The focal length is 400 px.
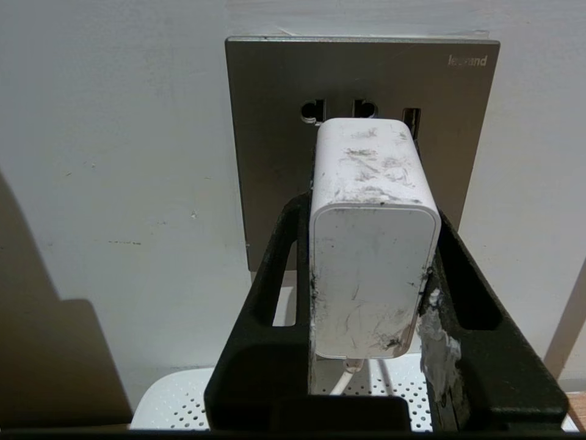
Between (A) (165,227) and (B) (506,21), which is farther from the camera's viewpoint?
(A) (165,227)

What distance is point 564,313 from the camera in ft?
0.627

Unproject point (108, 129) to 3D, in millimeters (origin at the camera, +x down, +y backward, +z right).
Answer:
(-32, -144, -64)

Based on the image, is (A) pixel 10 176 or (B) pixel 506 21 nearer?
(B) pixel 506 21

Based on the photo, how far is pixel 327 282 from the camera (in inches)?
3.98

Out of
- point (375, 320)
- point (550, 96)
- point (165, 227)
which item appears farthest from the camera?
point (165, 227)

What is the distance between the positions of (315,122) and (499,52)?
0.063m

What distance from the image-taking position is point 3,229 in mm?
167

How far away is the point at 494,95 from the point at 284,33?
0.250 ft

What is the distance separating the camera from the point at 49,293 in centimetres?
18.4

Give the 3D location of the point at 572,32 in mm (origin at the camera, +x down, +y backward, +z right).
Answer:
(-63, -124, 94)

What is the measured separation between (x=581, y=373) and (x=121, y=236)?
0.259 metres

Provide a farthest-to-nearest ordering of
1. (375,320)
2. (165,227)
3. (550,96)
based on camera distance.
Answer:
(165,227), (550,96), (375,320)

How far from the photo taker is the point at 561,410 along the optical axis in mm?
62

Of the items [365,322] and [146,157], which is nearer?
[365,322]

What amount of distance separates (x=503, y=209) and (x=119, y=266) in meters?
0.165

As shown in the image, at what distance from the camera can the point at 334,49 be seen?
0.397ft

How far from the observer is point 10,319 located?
19.3cm

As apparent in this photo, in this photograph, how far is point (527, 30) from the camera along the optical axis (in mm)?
124

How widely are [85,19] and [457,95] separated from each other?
0.120 m

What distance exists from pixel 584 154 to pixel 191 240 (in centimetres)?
16.2

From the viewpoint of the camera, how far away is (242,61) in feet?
0.403

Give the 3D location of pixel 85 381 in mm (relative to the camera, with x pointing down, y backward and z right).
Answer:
(85, -215, -108)
